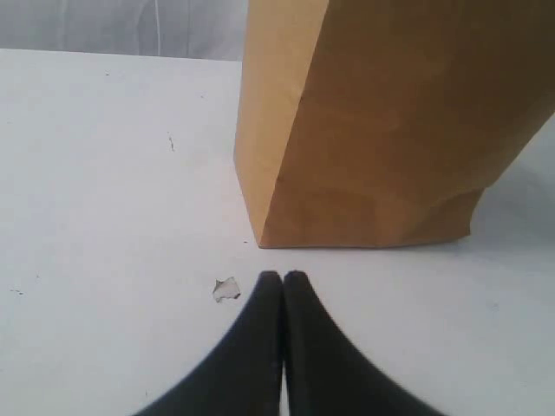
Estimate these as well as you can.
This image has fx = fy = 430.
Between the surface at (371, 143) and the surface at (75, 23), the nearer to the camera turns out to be the surface at (371, 143).
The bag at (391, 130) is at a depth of 10.9 inches.
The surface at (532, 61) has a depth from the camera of 9.7 inches.
